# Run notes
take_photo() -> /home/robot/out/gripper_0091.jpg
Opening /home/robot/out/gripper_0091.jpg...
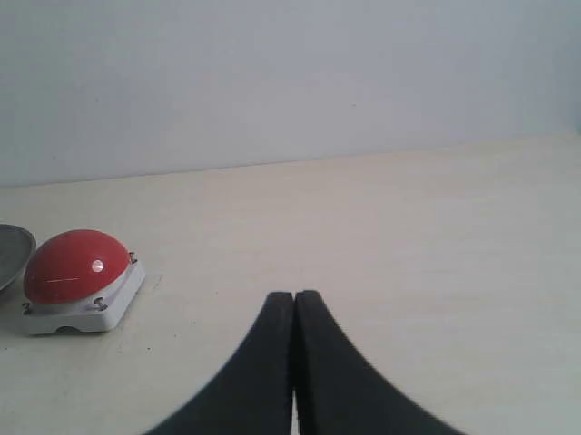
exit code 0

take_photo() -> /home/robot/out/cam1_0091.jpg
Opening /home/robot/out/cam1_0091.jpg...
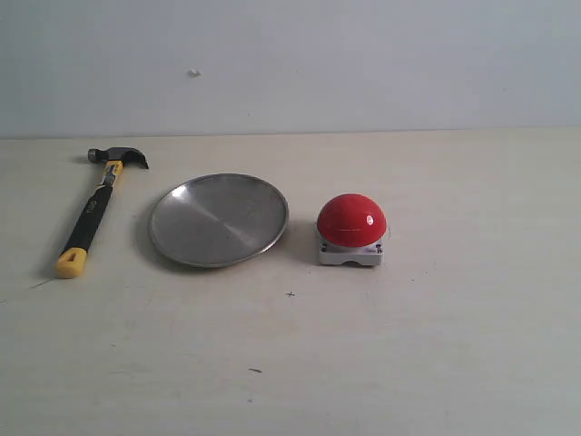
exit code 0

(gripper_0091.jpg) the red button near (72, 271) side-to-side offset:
18.4cm left
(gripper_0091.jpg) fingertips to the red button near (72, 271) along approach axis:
24.2cm
